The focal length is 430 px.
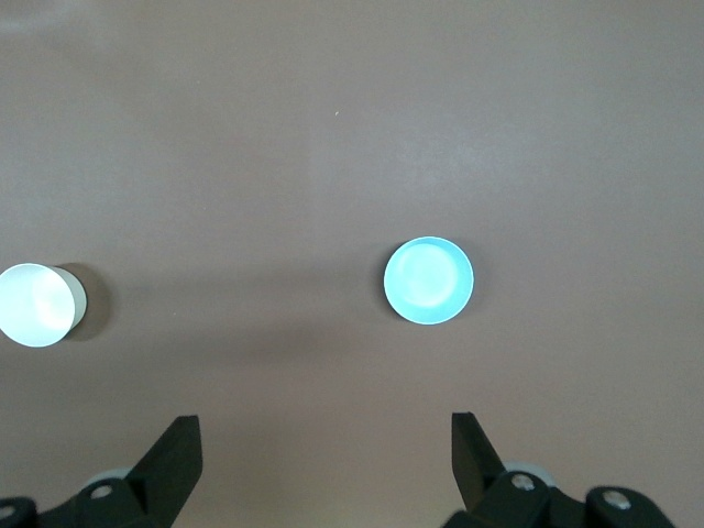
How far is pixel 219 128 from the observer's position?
1.948 feet

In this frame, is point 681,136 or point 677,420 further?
point 677,420

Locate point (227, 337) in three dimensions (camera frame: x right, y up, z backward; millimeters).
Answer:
(-190, -106, -634)

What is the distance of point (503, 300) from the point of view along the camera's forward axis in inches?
24.15

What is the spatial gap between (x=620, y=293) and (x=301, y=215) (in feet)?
1.543

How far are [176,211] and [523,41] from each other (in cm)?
53.4

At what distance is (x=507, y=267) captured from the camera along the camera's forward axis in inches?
23.89

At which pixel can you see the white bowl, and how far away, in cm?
(40, 305), 60.2 cm

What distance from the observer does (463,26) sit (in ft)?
1.858

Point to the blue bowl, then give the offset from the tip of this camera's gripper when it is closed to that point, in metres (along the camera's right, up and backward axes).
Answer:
(428,279), offset (0.116, 0.039, -0.446)

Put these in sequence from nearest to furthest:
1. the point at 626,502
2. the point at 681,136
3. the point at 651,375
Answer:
the point at 626,502 < the point at 681,136 < the point at 651,375

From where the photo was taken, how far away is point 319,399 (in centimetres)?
64.2

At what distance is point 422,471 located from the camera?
0.651 metres

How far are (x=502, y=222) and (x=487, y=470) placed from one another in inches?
20.78

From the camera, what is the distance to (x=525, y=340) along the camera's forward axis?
620 millimetres

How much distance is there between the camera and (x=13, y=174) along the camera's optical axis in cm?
61.2

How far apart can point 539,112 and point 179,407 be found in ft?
2.224

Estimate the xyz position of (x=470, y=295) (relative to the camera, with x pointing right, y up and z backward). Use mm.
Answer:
(166, -43, -613)

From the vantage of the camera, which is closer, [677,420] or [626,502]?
[626,502]
